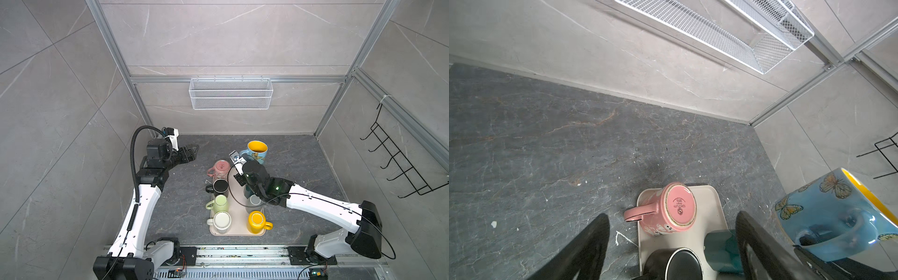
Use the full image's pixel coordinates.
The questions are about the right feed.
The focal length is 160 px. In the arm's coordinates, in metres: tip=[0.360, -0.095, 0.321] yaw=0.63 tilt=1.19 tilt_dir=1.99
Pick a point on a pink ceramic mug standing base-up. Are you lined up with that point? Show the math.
Pink ceramic mug standing base-up: at (678, 205)
Where the gripper would land, going straight down: (601, 254)
Error right in the picture ≈ 0.111 m
Error up in the picture ≈ 0.070 m
Picture right, in the arm's axes = (cos(yaw), sin(yaw)) = (cos(0.63), sin(0.63)) = (0.808, 0.589)
Picture up, in the arm's axes = (-sin(yaw), cos(yaw)) = (-0.589, 0.808)
Move = error right × picture right + error up × picture up = 0.111 × (0.808, 0.589) + 0.070 × (-0.589, 0.808) = (0.048, 0.122) m
Goal = tip + move = (0.360, -0.095) + (0.048, 0.122) = (0.408, 0.027) m
Length of the move = √(0.048² + 0.122²) = 0.131 m
Lined up (within 0.02 m)? 0.131 ≥ 0.02, so no
